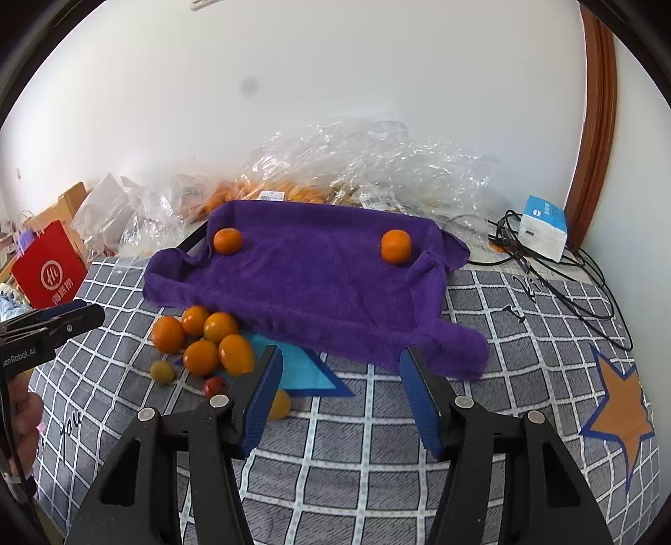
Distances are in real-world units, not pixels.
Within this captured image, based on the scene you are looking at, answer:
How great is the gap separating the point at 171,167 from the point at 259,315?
546 millimetres

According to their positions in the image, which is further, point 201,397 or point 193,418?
point 201,397

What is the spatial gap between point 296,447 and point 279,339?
10.1cm

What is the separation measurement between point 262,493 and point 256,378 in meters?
0.123

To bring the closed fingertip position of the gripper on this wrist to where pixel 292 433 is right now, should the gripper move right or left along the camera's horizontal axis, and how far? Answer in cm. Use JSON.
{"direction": "left", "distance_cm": 3.8}

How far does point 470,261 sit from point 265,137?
43.3cm

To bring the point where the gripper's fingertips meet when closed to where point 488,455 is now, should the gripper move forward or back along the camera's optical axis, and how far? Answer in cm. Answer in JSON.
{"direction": "back", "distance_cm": 8.1}

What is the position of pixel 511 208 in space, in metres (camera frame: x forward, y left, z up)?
(0.443, -0.362, 0.163)

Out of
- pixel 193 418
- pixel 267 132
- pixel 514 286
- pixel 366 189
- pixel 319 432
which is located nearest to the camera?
pixel 193 418

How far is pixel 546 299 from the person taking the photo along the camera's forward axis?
0.259 m

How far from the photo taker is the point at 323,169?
0.419 m

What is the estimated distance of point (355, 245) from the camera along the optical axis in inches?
13.33

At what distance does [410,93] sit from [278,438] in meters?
0.515

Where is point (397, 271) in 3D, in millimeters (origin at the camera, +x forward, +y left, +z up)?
(297, -66, 16)

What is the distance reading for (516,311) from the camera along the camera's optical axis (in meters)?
0.238

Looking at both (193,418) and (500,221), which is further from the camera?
(500,221)

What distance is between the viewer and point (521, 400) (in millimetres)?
168

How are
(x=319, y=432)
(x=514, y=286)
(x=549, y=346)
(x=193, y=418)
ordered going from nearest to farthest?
(x=193, y=418) < (x=319, y=432) < (x=549, y=346) < (x=514, y=286)

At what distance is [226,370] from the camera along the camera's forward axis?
20.4cm

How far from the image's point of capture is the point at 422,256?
0.856 feet

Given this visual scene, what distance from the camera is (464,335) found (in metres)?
0.192

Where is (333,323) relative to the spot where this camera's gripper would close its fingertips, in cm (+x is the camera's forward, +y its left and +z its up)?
(7.4, 0.6, 0.6)

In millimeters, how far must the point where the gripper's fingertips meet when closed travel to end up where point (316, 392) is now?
87

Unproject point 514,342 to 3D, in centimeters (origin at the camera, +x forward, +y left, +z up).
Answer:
(21.2, -17.4, -5.7)

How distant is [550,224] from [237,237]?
0.469m

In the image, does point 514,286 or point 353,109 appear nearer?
point 514,286

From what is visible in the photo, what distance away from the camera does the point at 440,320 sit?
0.200 meters
